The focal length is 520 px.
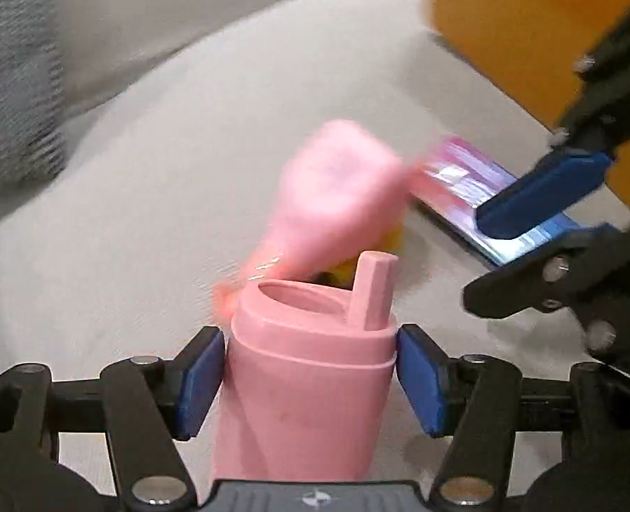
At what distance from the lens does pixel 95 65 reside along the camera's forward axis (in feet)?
1.17

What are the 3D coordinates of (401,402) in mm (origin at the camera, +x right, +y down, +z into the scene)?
(33, 56, 195)

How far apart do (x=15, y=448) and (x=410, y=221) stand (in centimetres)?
19.8

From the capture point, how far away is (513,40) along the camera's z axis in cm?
24.3

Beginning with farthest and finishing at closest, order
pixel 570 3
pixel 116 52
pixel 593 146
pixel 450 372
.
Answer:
1. pixel 116 52
2. pixel 570 3
3. pixel 593 146
4. pixel 450 372

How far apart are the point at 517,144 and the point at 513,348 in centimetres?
10.8

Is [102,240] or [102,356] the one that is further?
[102,240]

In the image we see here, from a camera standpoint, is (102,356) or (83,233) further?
(83,233)

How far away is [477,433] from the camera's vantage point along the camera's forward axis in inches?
3.05

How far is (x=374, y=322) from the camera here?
136 millimetres

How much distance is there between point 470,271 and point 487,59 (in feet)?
0.44

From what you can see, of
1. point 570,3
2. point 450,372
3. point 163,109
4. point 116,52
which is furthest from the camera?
point 116,52

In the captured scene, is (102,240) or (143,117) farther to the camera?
(143,117)

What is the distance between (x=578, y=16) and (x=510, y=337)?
144 millimetres

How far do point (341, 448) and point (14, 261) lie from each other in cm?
22.4

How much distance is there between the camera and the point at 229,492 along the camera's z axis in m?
0.06

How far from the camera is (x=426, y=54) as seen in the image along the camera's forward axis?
0.29m

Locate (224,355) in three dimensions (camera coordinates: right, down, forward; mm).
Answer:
(-25, 28, 143)

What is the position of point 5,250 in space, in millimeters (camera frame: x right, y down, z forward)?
(-181, -1, 270)

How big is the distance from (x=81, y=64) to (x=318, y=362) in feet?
1.09

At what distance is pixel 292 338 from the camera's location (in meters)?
0.13

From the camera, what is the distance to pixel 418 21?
1.031ft

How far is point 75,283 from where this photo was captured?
24.8cm
